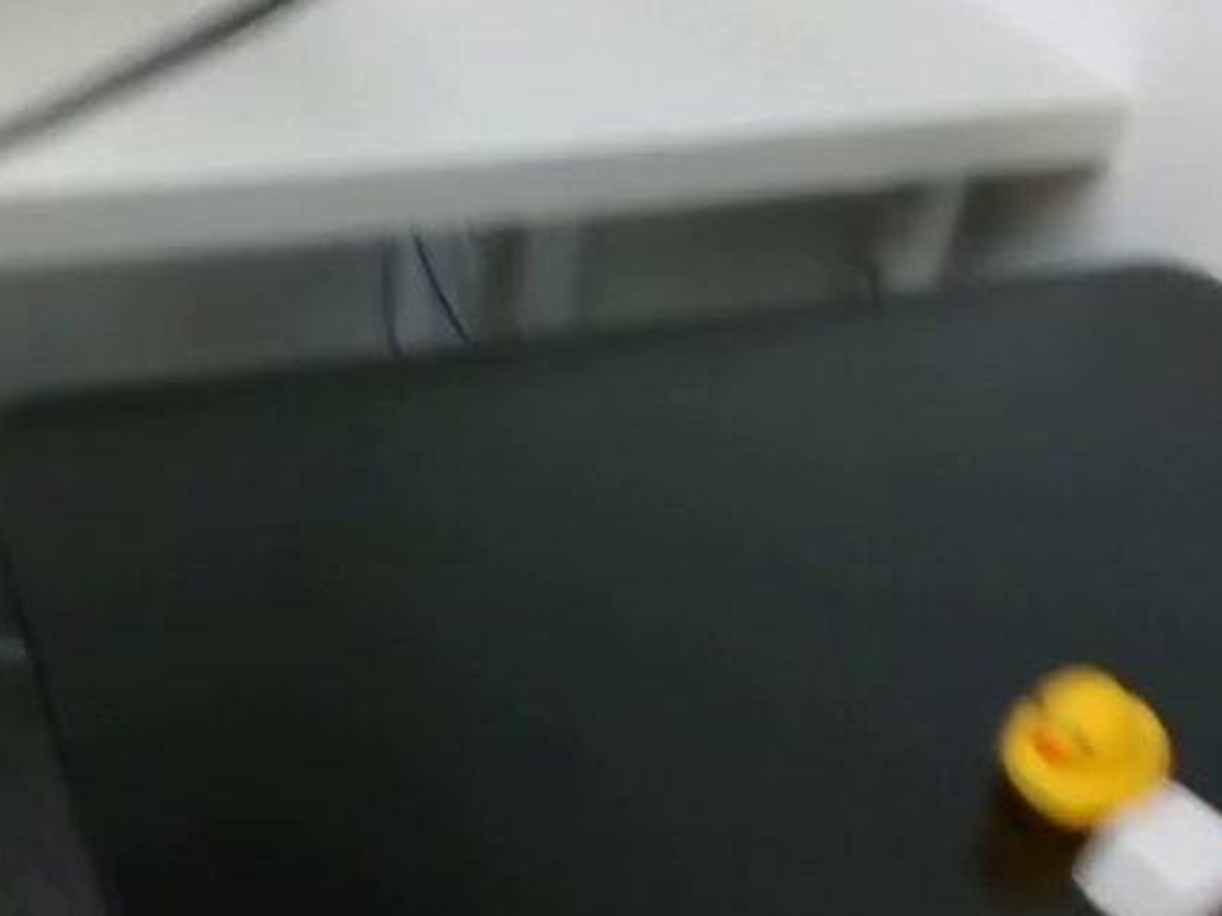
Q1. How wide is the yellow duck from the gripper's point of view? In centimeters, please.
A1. Just about 4 centimetres.

